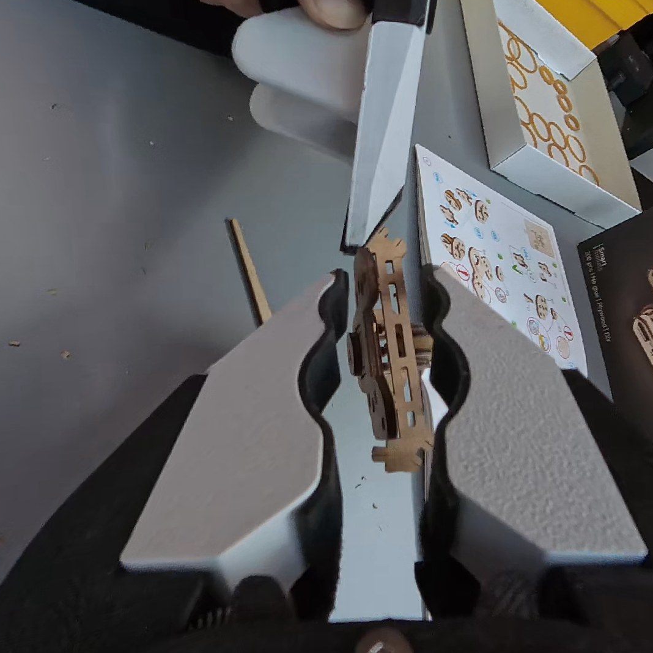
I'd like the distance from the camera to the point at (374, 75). 14.0cm.
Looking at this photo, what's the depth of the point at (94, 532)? Close to 7.2cm.
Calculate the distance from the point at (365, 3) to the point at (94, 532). Best guess: 15.5cm.
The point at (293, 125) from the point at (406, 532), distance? Close to 17.1cm.
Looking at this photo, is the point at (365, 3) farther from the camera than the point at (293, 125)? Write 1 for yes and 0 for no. 0
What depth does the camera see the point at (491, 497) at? Looks like 6.9cm.
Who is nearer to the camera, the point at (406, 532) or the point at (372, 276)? The point at (372, 276), by the look of it.
